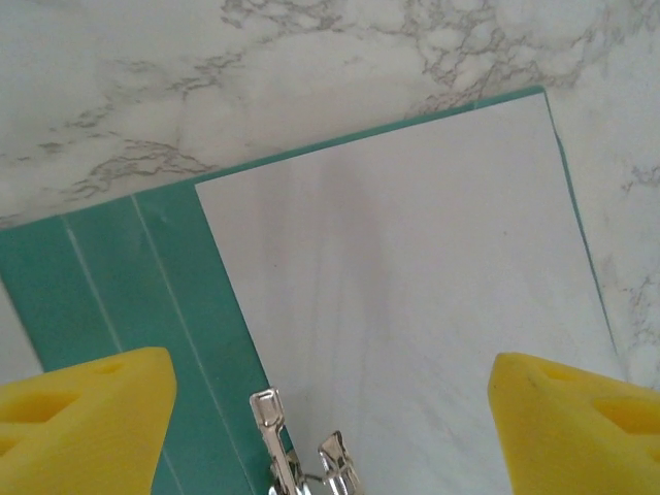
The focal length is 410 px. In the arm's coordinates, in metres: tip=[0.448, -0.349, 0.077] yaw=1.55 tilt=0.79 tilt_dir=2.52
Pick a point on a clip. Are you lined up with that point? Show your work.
Clip: at (273, 433)
Where the gripper would land if it went straight down: (254, 343)
Error right in the image ≈ 0.004 m
Error up in the image ≈ -0.028 m
Image right, in the arm's axes = (cos(yaw), sin(yaw)) = (cos(1.55), sin(1.55)) = (0.021, 1.000)
Image up, in the arm's axes = (-sin(yaw), cos(yaw)) = (-1.000, 0.021)
Move = error right * image right + error up * image up = 0.004 * (0.021, 1.000) + (-0.028) * (-1.000, 0.021) = (0.028, 0.003) m
New position = tip + move = (0.448, -0.349) + (0.028, 0.003) = (0.476, -0.346) m
Length of the move = sqrt(0.028^2 + 0.003^2) = 0.028 m
Lined up (within 0.02 m)? 0.028 >= 0.02, so no
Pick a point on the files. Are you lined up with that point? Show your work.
Files: at (413, 278)
Where the gripper would land if it went straight down: (254, 343)
Error right in the image ≈ 0.074 m
Error up in the image ≈ 0.025 m
Image right, in the arm's axes = (cos(yaw), sin(yaw)) = (cos(1.55), sin(1.55)) = (0.021, 1.000)
Image up, in the arm's axes = (-sin(yaw), cos(yaw)) = (-1.000, 0.021)
Move = error right * image right + error up * image up = 0.074 * (0.021, 1.000) + 0.025 * (-1.000, 0.021) = (-0.023, 0.075) m
New position = tip + move = (0.448, -0.349) + (-0.023, 0.075) = (0.425, -0.274) m
Length of the move = sqrt((-0.023)^2 + 0.075^2) = 0.078 m
Lined up (within 0.02 m)? 0.078 >= 0.02, so no
